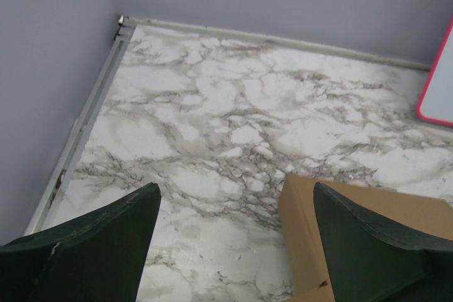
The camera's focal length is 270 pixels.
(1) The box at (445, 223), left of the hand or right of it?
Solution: Hmm, right.
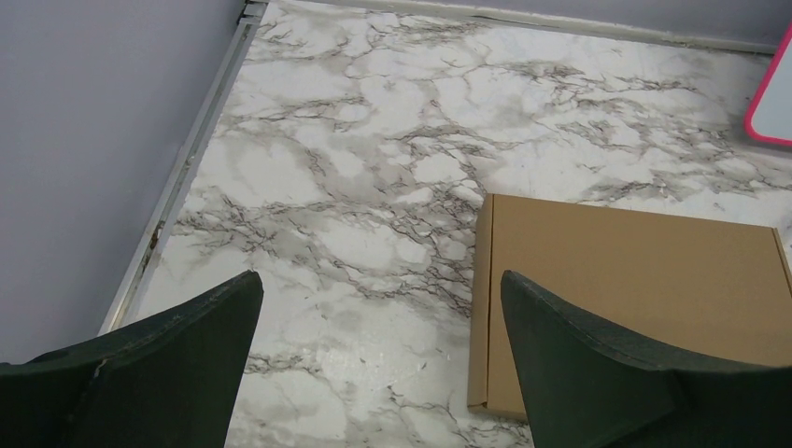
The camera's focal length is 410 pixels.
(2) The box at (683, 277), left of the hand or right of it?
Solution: Hmm, right.
